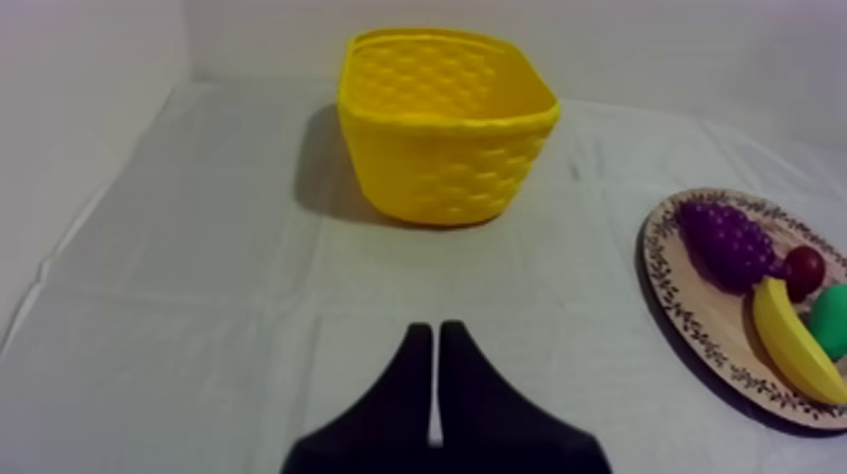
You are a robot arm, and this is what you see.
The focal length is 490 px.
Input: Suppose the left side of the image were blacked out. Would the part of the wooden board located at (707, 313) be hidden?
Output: No.
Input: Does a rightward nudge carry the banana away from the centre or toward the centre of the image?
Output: Away from the centre.
